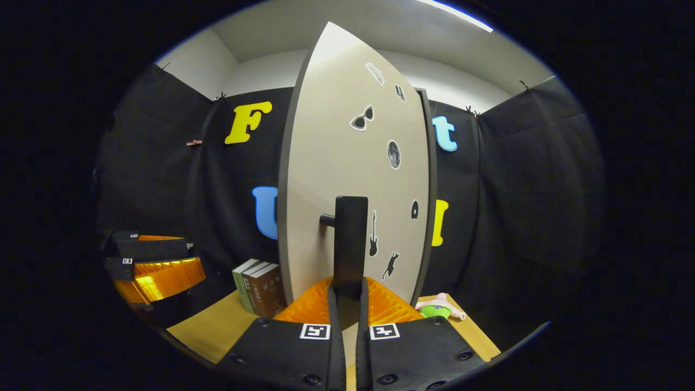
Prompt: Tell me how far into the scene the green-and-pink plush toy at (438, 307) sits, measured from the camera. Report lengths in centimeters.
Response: Approx. 48.7 centimeters

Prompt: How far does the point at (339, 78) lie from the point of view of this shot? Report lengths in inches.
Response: Approx. 6.3 inches

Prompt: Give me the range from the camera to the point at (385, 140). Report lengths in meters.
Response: Approx. 0.231 meters

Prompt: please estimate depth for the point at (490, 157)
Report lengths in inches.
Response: Approx. 30.4 inches

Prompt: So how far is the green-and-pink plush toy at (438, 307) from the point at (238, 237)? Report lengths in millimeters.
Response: Approx. 932 millimeters

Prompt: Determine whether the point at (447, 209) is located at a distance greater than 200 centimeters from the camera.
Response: No

